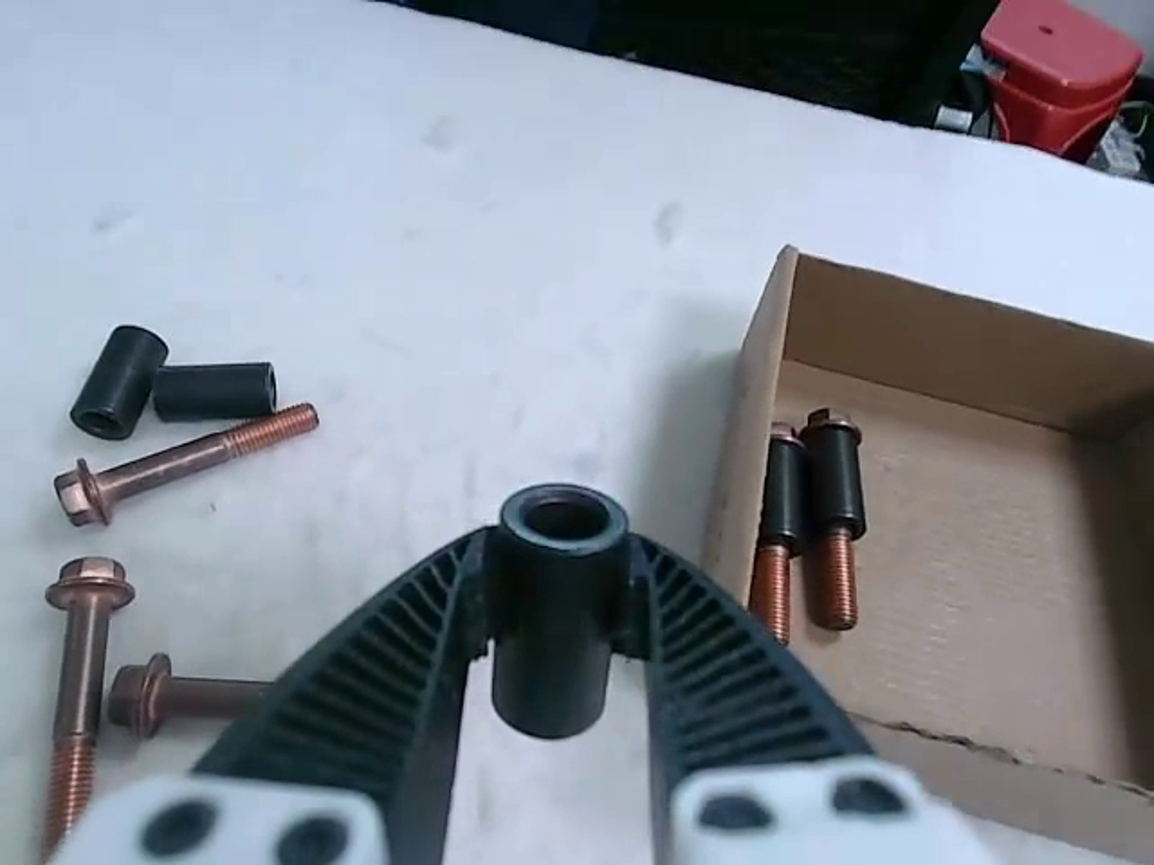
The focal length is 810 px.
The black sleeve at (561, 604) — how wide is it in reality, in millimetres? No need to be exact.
21 millimetres
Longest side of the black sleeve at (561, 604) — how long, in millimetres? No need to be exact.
42 millimetres
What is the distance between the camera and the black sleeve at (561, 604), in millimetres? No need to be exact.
123 millimetres
